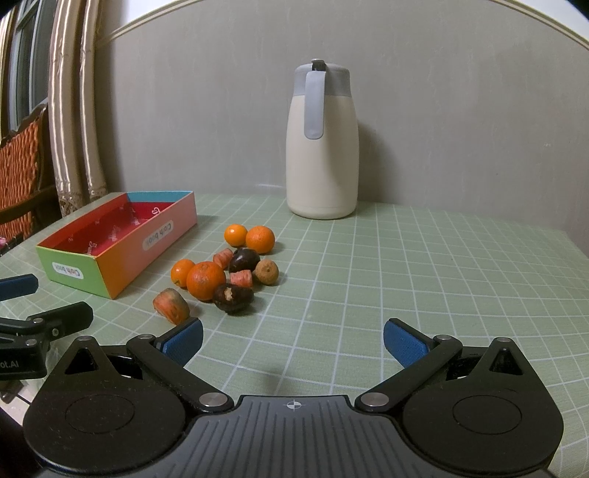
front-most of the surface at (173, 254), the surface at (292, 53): The surface at (173, 254).
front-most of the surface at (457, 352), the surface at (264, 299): The surface at (457, 352).
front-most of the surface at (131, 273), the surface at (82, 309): The surface at (82, 309).
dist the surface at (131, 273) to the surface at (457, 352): 34.6 centimetres.
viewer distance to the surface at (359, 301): 27.7 centimetres.
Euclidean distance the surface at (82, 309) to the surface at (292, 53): 59.2 centimetres.
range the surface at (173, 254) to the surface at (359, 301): 26.3 centimetres.
